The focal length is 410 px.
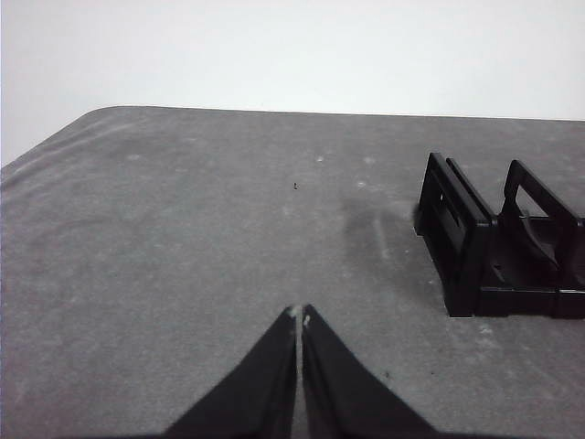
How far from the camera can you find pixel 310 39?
66.0 centimetres

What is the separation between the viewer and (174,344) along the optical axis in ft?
0.892

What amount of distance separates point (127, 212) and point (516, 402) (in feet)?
1.181

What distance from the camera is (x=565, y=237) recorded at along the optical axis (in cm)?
28.5

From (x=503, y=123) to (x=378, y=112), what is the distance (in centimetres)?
20.0

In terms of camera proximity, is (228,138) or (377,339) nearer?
(377,339)

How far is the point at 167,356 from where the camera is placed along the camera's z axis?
10.38 inches

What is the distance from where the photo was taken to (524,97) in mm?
694

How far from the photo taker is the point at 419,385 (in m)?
0.250

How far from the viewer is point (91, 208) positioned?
0.419 meters

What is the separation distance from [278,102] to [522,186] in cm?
46.4

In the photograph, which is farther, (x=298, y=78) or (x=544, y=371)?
(x=298, y=78)

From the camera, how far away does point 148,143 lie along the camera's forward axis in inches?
22.61

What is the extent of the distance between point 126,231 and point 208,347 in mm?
167

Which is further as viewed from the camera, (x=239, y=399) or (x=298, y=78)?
(x=298, y=78)

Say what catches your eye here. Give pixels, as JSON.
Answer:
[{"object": "rack", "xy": [497, 247]}]

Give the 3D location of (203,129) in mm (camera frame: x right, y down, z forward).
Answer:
(-145, -137, 628)

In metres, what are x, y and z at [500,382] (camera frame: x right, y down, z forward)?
(0.122, 0.099, 0.253)
